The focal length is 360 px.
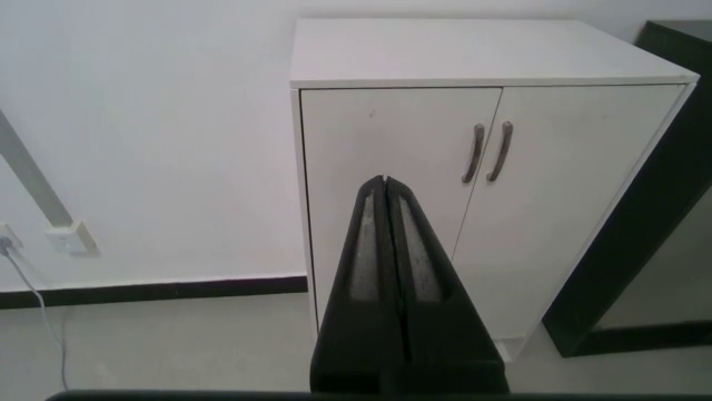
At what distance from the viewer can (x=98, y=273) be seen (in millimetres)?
938

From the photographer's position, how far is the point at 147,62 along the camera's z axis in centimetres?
62.0

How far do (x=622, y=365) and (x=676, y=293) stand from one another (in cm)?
26.9

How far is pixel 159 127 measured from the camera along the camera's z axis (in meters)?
0.696

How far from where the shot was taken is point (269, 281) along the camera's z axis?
1.012 m

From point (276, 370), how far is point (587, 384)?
2.546 ft

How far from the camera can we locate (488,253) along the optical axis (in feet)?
2.036

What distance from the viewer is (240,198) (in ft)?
2.702

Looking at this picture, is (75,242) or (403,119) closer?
(403,119)

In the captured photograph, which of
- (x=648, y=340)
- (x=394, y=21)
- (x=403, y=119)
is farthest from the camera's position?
(x=648, y=340)

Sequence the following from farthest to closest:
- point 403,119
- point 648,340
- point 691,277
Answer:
point 648,340, point 691,277, point 403,119

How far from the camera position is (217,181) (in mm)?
785

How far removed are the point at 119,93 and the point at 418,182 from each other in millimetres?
551

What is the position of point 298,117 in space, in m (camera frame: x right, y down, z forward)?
(-0.060, -0.097, 0.402)

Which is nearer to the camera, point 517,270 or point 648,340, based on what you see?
point 517,270

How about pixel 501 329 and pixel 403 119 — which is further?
pixel 501 329

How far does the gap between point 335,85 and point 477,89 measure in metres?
0.164

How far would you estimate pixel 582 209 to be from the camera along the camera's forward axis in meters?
0.574

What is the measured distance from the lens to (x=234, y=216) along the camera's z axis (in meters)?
0.857

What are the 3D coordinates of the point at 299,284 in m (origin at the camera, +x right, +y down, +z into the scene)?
(-0.150, 0.220, 1.023)

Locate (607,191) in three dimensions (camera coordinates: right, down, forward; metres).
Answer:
(0.387, -0.022, 0.552)

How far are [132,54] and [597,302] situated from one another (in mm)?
1030

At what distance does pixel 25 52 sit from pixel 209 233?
1.531 ft
